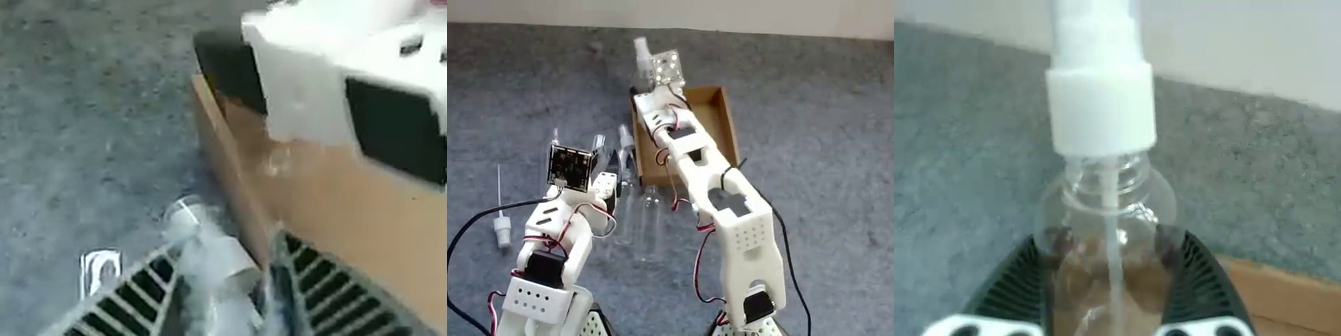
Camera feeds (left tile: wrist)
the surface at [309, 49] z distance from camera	20 centimetres.
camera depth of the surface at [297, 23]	21 centimetres.
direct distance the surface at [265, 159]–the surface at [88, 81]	10 centimetres.
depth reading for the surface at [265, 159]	31 centimetres.
